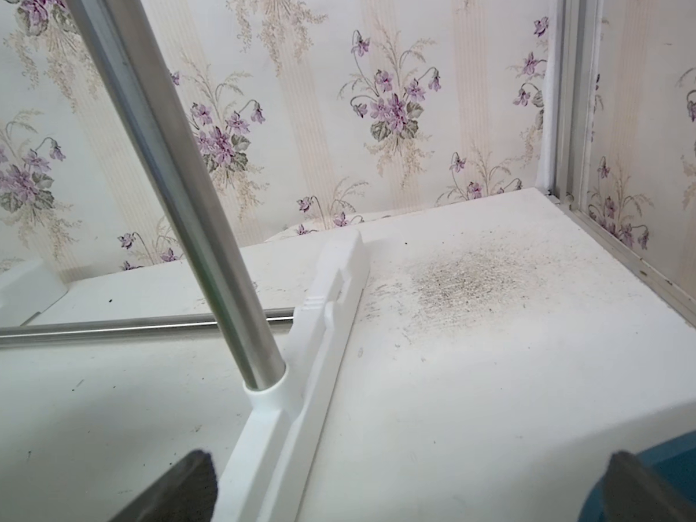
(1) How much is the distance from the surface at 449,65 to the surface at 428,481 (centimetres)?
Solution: 43.9 cm
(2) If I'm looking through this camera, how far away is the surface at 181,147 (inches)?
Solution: 6.6 in
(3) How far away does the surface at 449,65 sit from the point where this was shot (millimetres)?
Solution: 473 mm
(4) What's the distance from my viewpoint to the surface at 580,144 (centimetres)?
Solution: 46.8 cm
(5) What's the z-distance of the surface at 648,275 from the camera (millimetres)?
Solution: 371 mm
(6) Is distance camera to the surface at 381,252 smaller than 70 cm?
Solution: yes
